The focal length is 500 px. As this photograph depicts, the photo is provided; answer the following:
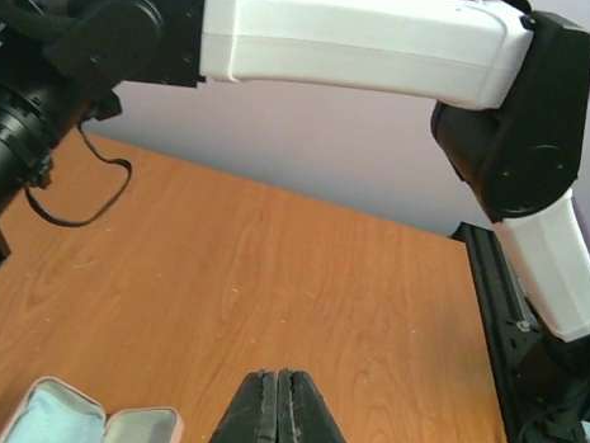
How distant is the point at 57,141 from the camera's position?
267 mm

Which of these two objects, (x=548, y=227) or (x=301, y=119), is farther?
(x=301, y=119)

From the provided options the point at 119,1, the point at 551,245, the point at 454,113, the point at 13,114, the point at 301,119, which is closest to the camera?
the point at 119,1

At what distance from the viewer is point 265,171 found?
2.713ft

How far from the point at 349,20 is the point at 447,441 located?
1.374ft

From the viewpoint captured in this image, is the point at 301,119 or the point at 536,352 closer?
the point at 536,352

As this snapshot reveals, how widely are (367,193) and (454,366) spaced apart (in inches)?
13.05

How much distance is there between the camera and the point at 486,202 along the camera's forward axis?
32.5cm

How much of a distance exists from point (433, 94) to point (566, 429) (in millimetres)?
423

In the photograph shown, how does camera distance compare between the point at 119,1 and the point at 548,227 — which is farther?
the point at 548,227

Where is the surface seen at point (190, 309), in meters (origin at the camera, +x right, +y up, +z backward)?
(-0.116, -0.097, -0.547)

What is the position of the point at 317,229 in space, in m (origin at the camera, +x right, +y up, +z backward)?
(0.033, -0.011, -0.724)

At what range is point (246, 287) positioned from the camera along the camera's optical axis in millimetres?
596

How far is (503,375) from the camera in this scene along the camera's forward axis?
22.69 inches

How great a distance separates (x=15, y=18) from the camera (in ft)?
0.762

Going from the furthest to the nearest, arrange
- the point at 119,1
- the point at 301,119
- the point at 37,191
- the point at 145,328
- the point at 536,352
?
the point at 301,119, the point at 37,191, the point at 536,352, the point at 145,328, the point at 119,1

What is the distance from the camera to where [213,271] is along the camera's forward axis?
1.980ft

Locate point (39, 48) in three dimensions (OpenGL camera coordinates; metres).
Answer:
(-0.137, 0.093, -0.258)

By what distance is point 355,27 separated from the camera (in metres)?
0.260

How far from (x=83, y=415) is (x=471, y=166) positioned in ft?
1.175

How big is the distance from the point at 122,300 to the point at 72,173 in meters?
0.252

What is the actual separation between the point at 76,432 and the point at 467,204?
0.655 metres

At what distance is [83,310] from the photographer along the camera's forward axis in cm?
50.8
